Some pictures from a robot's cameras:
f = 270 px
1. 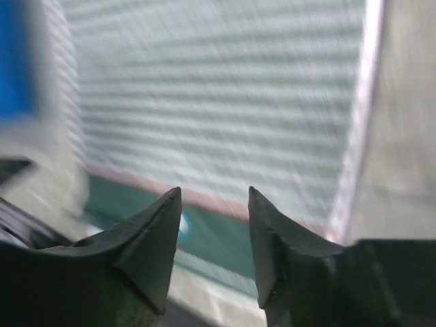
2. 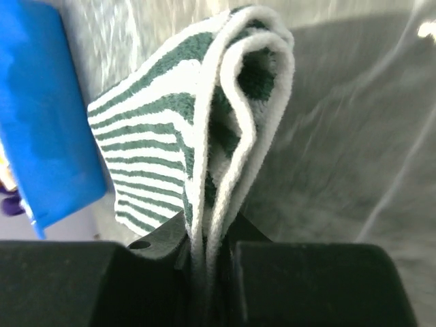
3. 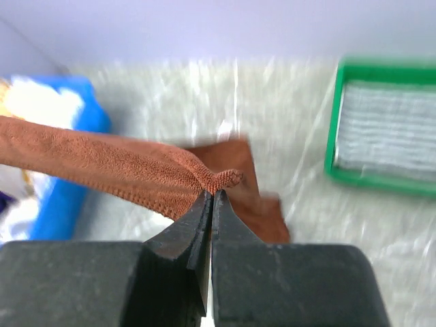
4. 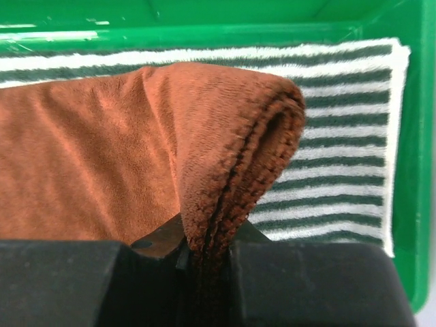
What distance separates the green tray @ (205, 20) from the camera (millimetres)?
197
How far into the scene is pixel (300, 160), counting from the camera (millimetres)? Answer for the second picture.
154
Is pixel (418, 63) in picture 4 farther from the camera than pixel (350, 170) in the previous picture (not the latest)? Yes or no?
no
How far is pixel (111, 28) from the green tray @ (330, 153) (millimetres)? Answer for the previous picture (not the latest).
581
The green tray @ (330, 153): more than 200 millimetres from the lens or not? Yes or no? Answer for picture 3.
yes
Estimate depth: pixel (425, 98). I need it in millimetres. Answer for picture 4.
181
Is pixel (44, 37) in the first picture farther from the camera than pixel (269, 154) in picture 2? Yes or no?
yes
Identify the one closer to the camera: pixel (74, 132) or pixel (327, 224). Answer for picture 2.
pixel (327, 224)
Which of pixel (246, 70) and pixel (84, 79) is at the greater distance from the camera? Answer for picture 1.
pixel (84, 79)
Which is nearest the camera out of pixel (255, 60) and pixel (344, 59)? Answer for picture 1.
pixel (344, 59)
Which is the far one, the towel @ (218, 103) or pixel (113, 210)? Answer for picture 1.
pixel (113, 210)
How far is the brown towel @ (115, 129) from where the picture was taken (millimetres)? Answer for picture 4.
181
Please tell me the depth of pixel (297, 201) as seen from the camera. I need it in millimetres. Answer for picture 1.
223
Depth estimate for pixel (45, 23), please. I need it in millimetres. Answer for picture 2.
396
